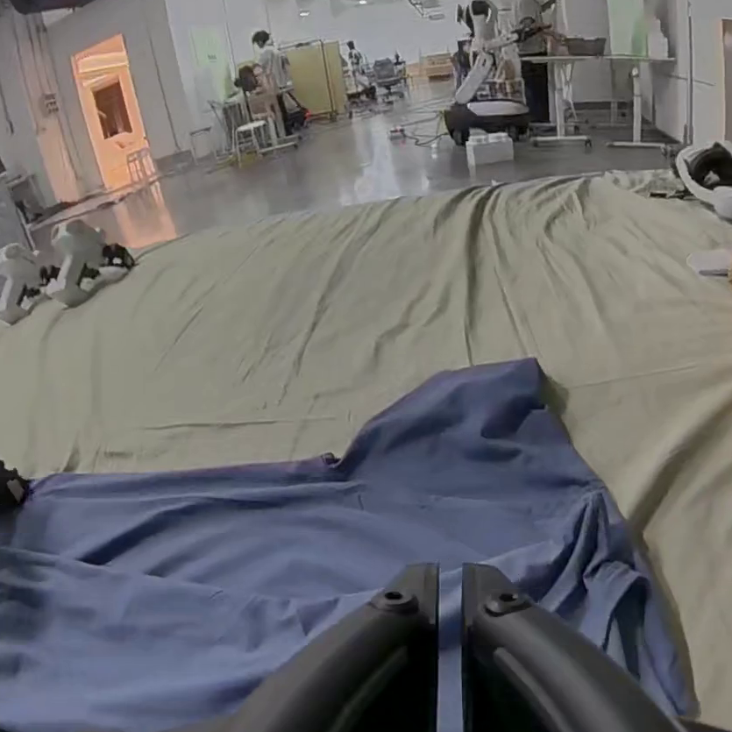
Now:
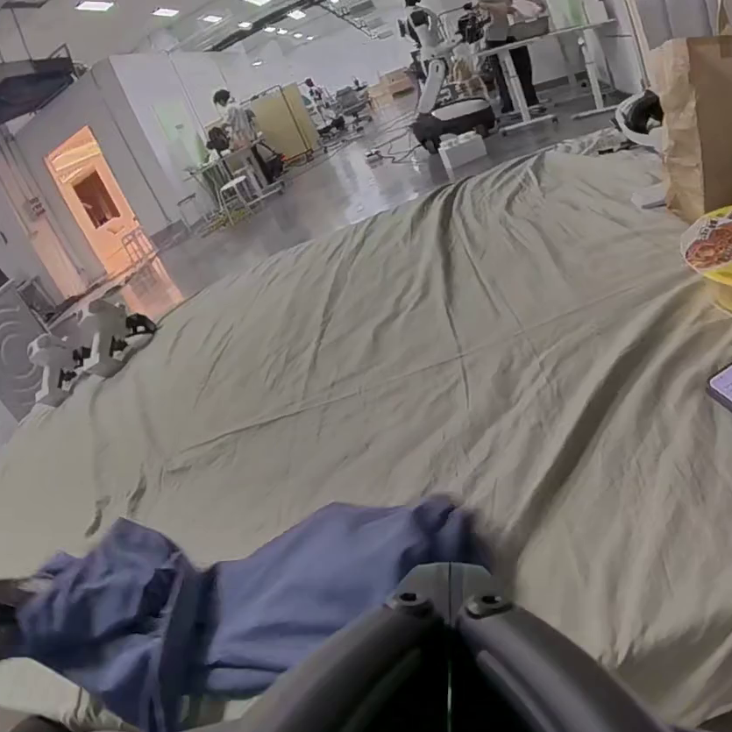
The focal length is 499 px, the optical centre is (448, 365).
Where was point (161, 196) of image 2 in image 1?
[177, 122]
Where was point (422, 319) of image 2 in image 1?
[435, 340]
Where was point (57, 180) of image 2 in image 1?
[78, 81]
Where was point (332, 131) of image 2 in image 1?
[362, 98]
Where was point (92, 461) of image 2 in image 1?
[28, 407]
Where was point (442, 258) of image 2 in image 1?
[467, 270]
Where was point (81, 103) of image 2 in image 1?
[121, 10]
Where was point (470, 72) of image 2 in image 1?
[513, 73]
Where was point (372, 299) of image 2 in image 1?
[379, 298]
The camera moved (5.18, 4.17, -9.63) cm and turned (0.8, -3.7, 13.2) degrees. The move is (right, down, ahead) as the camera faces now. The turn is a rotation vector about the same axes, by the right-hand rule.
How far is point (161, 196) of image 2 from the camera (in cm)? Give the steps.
Same point in image 1: (177, 122)
Lens distortion: too large to triangulate
Estimated depth ≈ 640.0 cm
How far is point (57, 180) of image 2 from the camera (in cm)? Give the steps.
Same point in image 1: (78, 81)
Lens distortion: too large to triangulate
Estimated depth ≈ 589.1 cm
